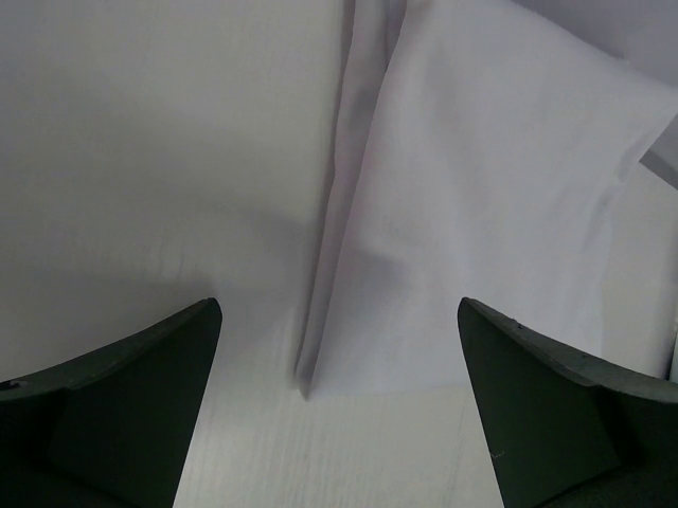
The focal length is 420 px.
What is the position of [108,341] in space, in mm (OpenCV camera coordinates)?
(-78, 27, 137)

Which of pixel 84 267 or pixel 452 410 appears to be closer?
pixel 84 267

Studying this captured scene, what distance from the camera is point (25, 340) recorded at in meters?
0.12

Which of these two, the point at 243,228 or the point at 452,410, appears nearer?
the point at 243,228

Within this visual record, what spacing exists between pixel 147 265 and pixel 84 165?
0.121 feet

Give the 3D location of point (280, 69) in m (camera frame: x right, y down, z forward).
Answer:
(-0.024, -0.075, 0.162)

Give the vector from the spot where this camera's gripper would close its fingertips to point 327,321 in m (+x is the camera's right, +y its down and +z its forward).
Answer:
(-0.004, 0.009, 0.033)

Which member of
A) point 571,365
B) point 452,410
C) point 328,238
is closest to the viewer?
point 571,365

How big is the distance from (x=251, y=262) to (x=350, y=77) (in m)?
0.09

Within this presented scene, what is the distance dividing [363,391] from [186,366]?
9.8cm

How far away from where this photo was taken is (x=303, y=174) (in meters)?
0.17

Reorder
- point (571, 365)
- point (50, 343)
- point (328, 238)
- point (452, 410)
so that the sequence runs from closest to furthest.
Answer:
point (571, 365)
point (50, 343)
point (328, 238)
point (452, 410)

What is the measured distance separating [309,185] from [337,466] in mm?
132

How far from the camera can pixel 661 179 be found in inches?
15.62

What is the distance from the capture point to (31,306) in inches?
4.91

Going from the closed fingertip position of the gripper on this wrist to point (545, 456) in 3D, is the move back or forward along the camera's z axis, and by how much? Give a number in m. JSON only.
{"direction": "back", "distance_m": 0.062}

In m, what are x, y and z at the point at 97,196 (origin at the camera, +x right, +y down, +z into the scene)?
(-0.078, -0.021, 0.132)

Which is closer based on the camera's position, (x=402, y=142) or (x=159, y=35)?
(x=159, y=35)

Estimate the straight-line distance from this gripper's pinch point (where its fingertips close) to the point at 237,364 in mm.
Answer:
48

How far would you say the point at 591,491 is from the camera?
7.3cm

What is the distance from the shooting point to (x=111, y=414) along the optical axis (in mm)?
81

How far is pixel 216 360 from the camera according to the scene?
6.26 inches

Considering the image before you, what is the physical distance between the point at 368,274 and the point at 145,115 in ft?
0.34

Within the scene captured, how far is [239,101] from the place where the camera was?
6.07 inches

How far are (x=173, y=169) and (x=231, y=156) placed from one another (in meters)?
0.02

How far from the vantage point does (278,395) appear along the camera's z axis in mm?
176

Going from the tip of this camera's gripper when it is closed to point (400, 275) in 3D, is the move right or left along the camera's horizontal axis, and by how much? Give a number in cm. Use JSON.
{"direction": "right", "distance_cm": 2.9}
